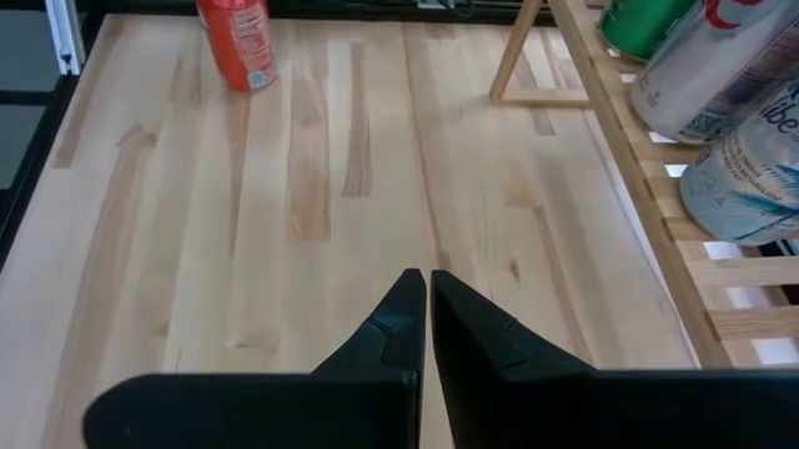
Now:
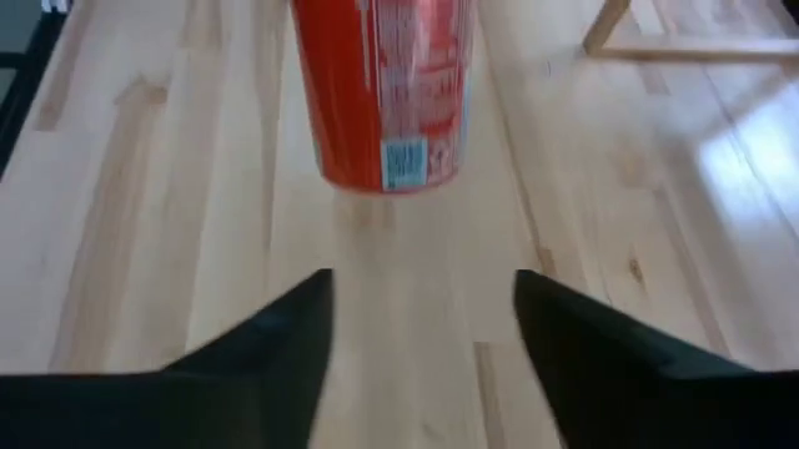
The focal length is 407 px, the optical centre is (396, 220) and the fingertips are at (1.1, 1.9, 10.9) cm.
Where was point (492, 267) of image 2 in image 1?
[402, 266]
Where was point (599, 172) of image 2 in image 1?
[493, 195]
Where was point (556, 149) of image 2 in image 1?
[460, 176]
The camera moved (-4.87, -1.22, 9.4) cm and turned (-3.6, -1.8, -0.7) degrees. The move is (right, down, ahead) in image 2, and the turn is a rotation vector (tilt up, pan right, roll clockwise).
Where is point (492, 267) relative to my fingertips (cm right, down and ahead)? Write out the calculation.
Match in image 1: (402, 266)
Lens distortion: small
Without the rotation = (402, 266) rotated by (3.6, 1.8, 0.7) degrees = (414, 240)
Parallax in x = 414 - 492 = -78 px
Pixels from centre = 414 - 396 = 18 px
Depth = (focal length * move right - pixels from centre * move ahead) / parallax = (407 * (-4.87) - 18 * 9.4) / (-78) = (-1982.09 - 169.2) / (-78) = -2151.29 / (-78) = 27.6 cm
Right of the camera = (x - centre x) * depth / focal length = (492 - 396) * 27.6 / 407 = 6.5 cm
Down from the camera = (y - centre y) * depth / focal length = (267 - 220) * 27.6 / 407 = 3.2 cm
Offset = (right, down, depth) - fingertips = (6.5, 3.2, 27.6) - (1.1, 1.9, 10.9) = (5.4, 1.3, 16.7) cm
Would the fingertips close on that exact spot? no
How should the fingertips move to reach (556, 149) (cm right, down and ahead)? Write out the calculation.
Match in image 1: (460, 176)
Lens distortion: small
Without the rotation = (460, 176) rotated by (3.6, 1.8, 0.7) degrees = (474, 150)
Parallax in x = 474 - 556 = -82 px
Pixels from centre = 474 - 396 = 78 px
Depth = (focal length * move right - pixels from centre * move ahead) / parallax = (407 * (-4.87) - 78 * 9.4) / (-82) = (-1982.09 - 733.2) / (-82) = -2715.29 / (-82) = 33.1 cm
Right of the camera = (x - centre x) * depth / focal length = (556 - 396) * 33.1 / 407 = 13.0 cm
Down from the camera = (y - centre y) * depth / focal length = (149 - 220) * 33.1 / 407 = -5.8 cm
Offset = (right, down, depth) - fingertips = (13.0, -5.8, 33.1) - (1.1, 1.9, 10.9) = (11.9, -7.7, 22.2) cm
Would the fingertips close on that exact spot? no
